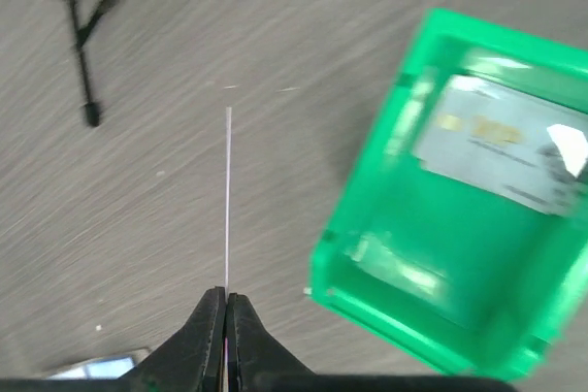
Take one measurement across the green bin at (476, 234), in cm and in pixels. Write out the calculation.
Real size: about 17.8 cm
Edge pixels: (421, 359), (570, 47)
Size in pixels = sqrt((570 - 421)^2 + (359 - 47)^2) = 346 px
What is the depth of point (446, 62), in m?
0.24
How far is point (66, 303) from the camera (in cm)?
46.7
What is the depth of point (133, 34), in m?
0.38
